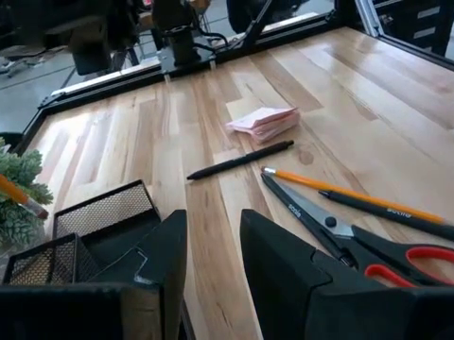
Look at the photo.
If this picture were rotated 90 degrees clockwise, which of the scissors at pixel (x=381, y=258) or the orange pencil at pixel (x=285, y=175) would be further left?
the scissors
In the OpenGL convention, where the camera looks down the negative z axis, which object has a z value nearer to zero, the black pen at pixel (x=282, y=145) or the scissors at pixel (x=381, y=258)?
the scissors
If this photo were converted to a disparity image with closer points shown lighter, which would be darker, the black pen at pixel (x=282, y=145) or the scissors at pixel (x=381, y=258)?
the black pen
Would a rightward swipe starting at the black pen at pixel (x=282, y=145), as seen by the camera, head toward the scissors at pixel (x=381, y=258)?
yes
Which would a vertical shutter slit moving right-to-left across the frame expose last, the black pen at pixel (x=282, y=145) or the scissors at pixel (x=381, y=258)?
the black pen
